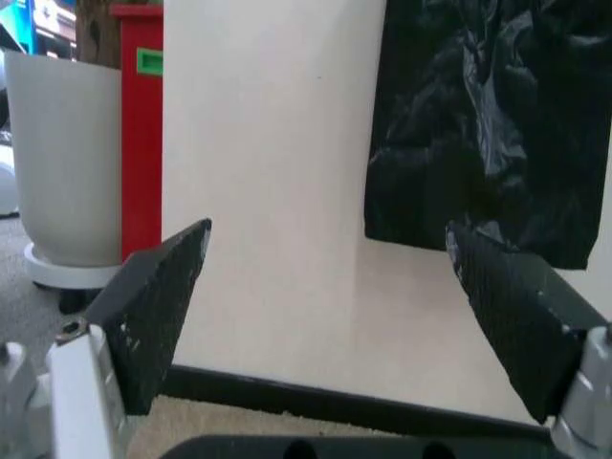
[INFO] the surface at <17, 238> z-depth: 1.209 m
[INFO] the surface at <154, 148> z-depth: 0.699 m
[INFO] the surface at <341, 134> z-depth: 0.542 m
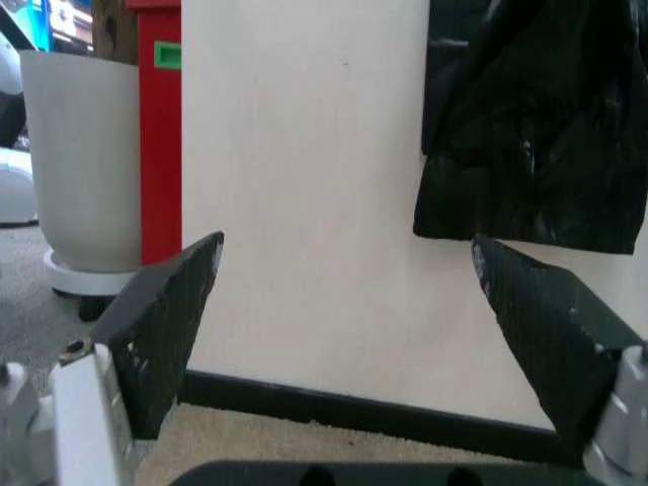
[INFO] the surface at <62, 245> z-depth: 0.827 m
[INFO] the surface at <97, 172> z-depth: 0.775 m
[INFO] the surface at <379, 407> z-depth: 0.615 m
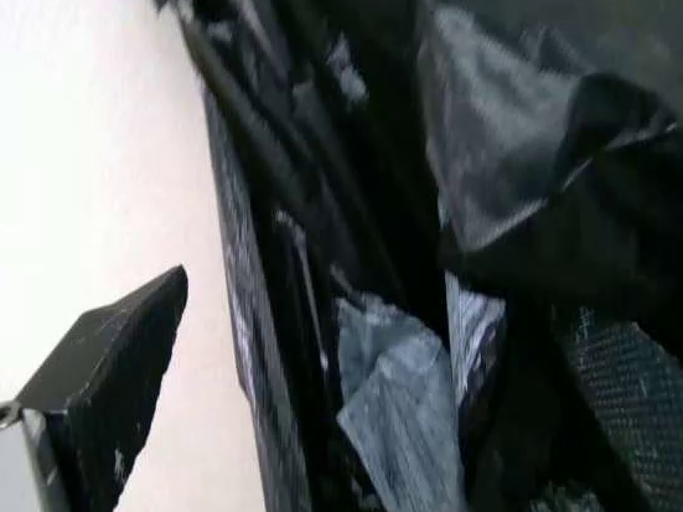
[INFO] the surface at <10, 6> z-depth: 0.205 m
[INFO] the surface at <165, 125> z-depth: 0.212 m
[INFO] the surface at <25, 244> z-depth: 0.275 m
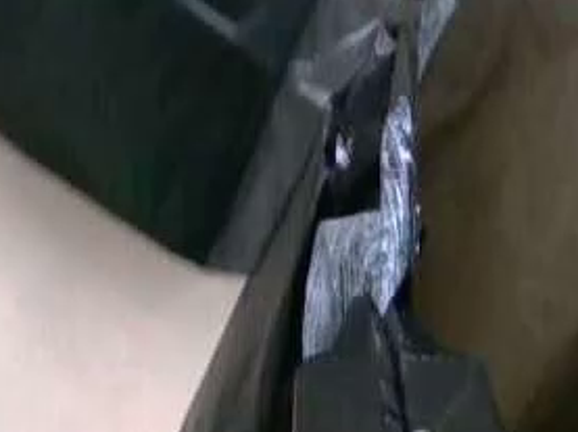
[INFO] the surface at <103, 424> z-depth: 0.613 m
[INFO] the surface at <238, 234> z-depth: 0.475 m
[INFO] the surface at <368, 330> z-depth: 0.130 m
